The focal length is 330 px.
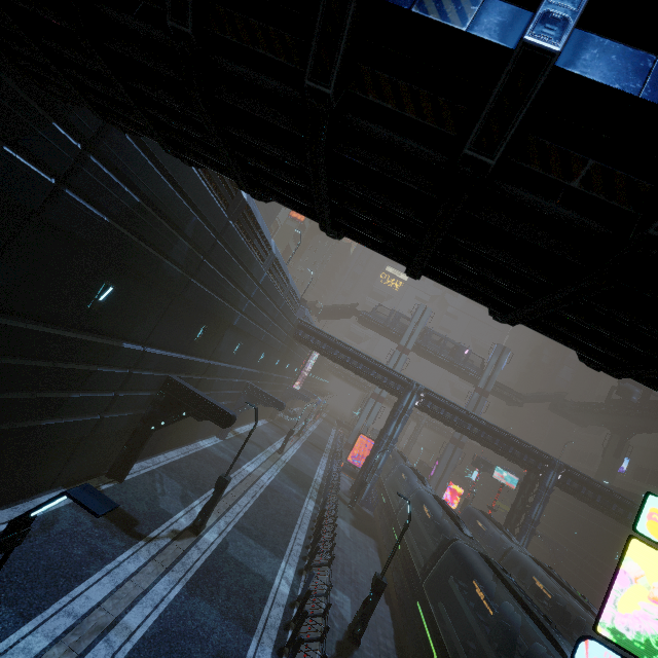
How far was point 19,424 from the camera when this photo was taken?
9055mm

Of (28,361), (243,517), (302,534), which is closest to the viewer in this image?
(28,361)

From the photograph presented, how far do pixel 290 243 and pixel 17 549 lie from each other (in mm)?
62736

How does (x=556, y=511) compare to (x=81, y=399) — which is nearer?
(x=81, y=399)

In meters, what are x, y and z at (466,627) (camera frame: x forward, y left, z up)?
(13.91, -5.80, -12.62)

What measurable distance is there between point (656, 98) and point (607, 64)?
0.36 meters

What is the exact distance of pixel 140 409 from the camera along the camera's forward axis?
14.5 meters

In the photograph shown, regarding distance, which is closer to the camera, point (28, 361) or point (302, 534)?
point (28, 361)

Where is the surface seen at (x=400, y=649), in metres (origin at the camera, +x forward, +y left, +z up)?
(13.91, -3.02, -13.54)

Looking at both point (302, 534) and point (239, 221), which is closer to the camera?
point (239, 221)

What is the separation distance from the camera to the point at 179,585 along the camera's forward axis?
1094cm

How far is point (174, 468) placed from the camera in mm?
17984

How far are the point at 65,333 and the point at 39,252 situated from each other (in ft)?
8.01

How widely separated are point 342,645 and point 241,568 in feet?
15.5

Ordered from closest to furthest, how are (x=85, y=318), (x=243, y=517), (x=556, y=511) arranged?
(x=85, y=318) < (x=243, y=517) < (x=556, y=511)

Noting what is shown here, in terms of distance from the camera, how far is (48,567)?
9172mm

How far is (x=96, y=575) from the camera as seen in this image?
31.8 ft

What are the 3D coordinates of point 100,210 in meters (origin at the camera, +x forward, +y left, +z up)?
(8.29, 5.76, 2.99)

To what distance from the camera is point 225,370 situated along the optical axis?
21016mm

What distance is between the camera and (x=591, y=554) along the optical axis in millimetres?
36250

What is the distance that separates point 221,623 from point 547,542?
44549mm

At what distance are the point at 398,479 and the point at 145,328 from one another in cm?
2623

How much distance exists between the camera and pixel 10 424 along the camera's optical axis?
8.84 metres
